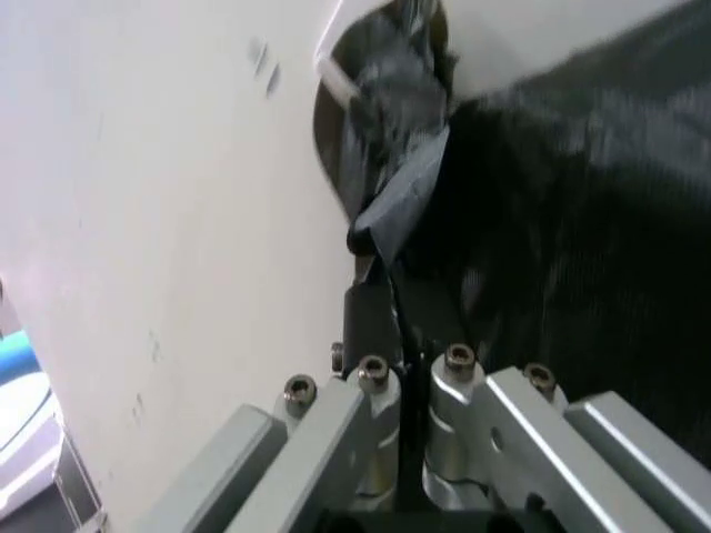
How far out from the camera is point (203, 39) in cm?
25.0

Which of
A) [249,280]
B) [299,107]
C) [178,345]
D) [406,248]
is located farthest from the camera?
[178,345]

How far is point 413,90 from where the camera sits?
13.1 centimetres

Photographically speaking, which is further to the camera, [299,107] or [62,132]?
[62,132]

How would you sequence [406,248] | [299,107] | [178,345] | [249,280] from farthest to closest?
[178,345], [249,280], [299,107], [406,248]

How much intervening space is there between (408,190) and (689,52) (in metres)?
0.092

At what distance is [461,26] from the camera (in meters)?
0.154

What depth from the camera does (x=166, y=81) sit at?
28.3 centimetres

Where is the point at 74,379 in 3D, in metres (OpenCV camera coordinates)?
(-0.440, 0.132, 0.571)

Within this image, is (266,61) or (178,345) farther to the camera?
(178,345)

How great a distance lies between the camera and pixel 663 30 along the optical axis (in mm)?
116

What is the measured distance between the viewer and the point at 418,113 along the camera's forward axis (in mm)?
131

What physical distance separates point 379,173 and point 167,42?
0.224 metres

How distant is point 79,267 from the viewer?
464 mm

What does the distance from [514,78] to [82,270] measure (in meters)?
0.520

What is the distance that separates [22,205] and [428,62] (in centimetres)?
65.2

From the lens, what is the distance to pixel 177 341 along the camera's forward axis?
360 mm

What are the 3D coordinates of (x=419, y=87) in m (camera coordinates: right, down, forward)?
(0.025, -0.049, 0.130)

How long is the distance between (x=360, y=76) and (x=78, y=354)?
23.32 inches

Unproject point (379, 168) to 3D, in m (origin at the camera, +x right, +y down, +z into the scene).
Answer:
(0.011, -0.030, 0.141)

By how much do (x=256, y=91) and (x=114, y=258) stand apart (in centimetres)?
27.5

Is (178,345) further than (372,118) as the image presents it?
Yes

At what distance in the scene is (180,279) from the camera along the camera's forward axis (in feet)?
1.087
